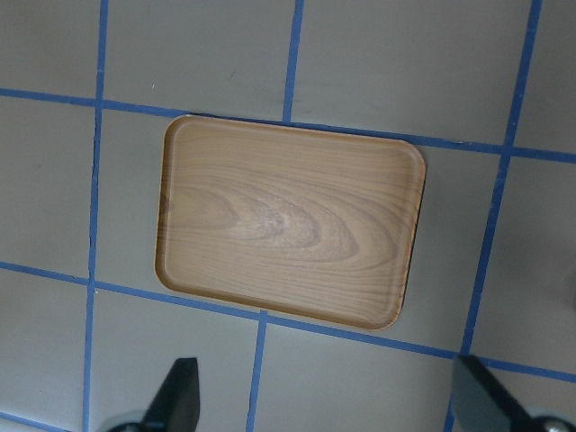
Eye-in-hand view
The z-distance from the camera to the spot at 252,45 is 48.1 centimetres.
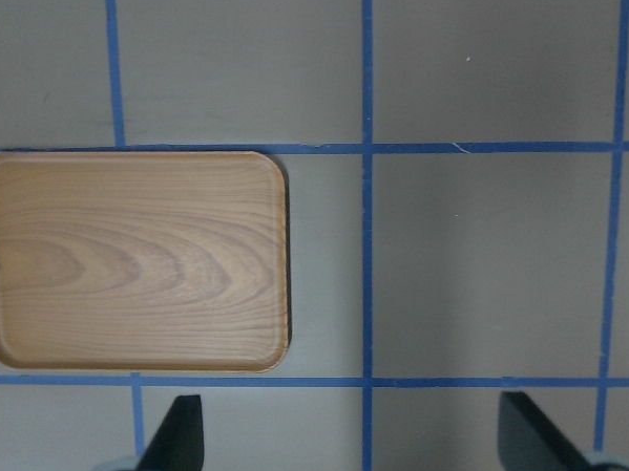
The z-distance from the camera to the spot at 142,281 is 49.6 centimetres.
